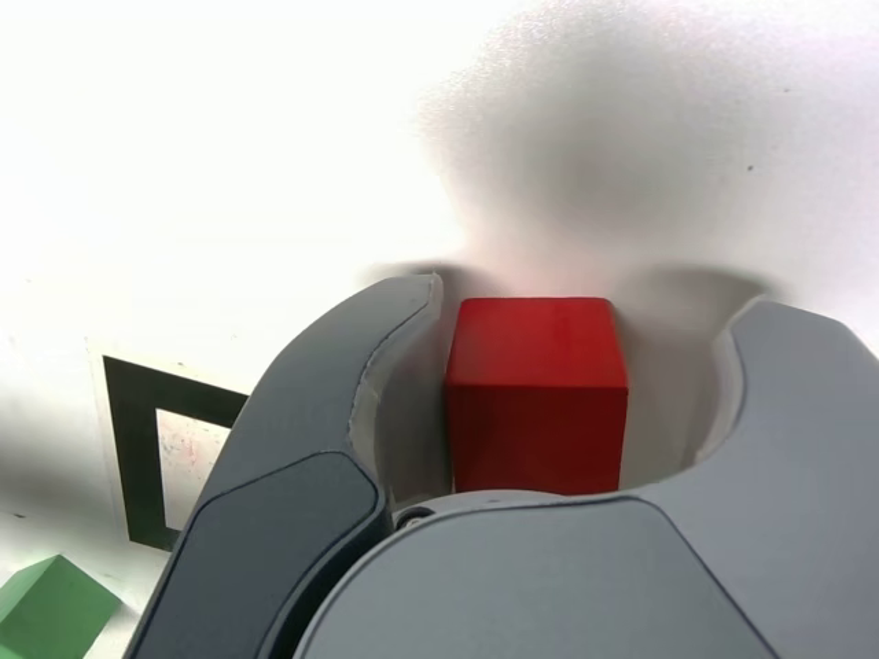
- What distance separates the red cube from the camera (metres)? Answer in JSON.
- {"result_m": 0.115}
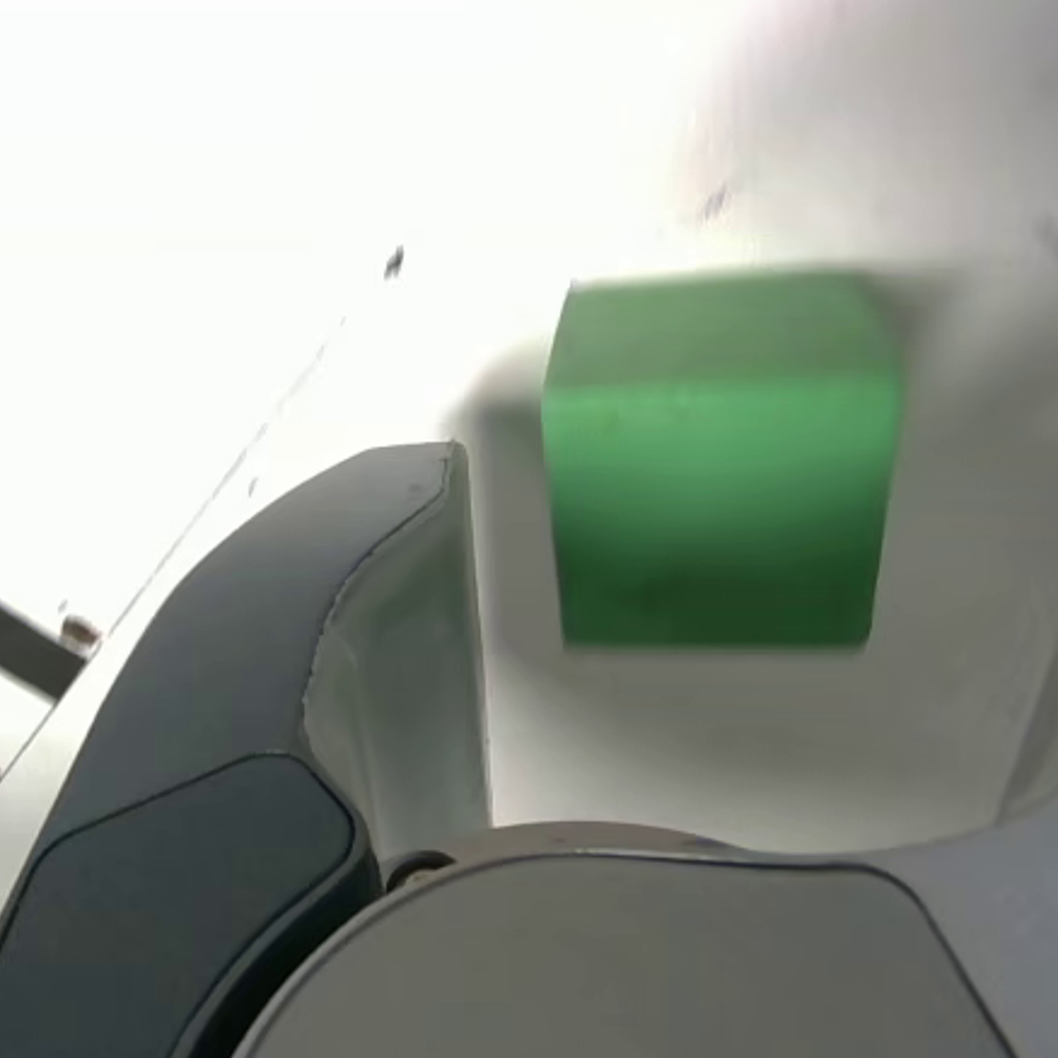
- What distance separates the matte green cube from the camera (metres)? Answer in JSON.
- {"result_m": 0.110}
